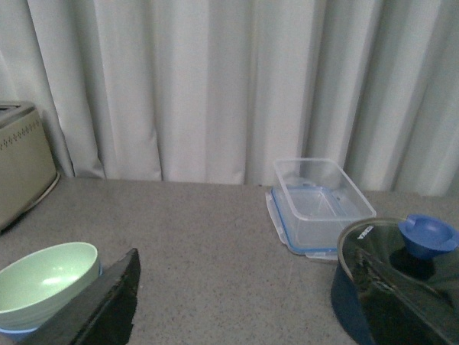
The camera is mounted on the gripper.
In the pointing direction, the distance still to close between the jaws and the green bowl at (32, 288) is 0.20 meters.
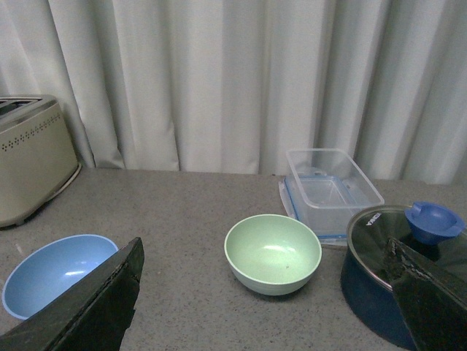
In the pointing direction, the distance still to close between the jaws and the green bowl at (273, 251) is 0.26 meters.
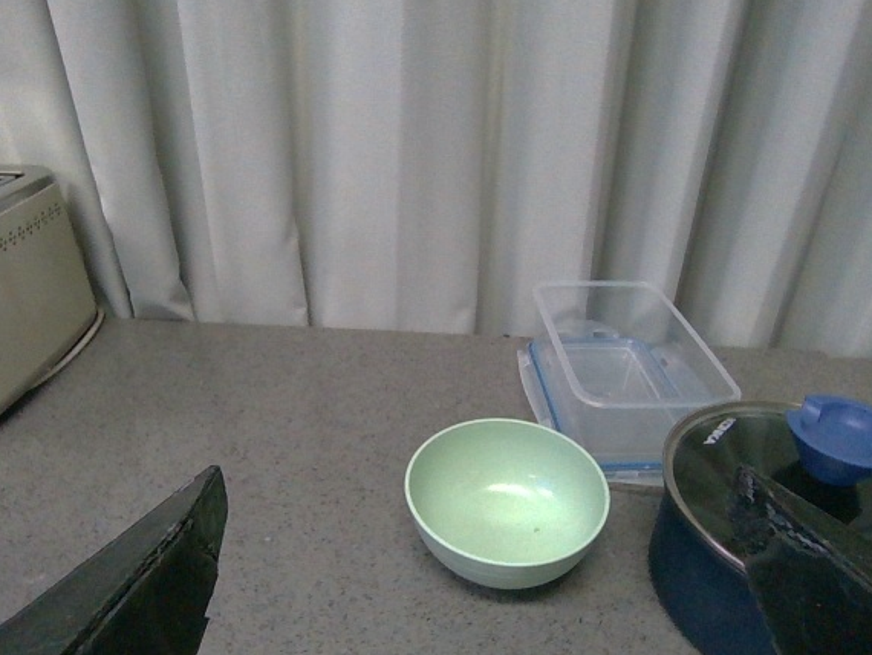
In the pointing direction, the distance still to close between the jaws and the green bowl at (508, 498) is 0.26 meters.
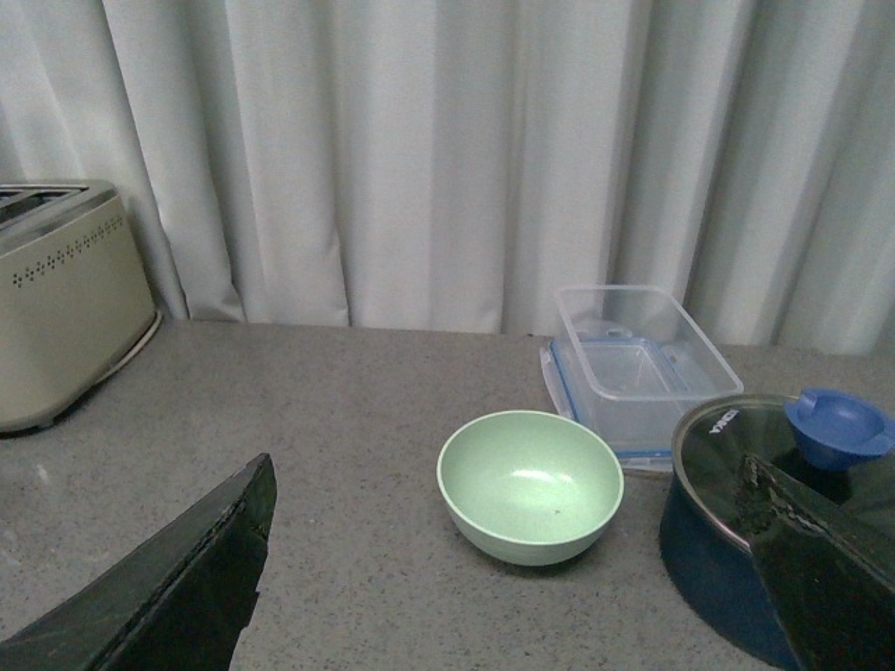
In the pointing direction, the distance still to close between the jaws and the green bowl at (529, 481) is 0.26 meters.
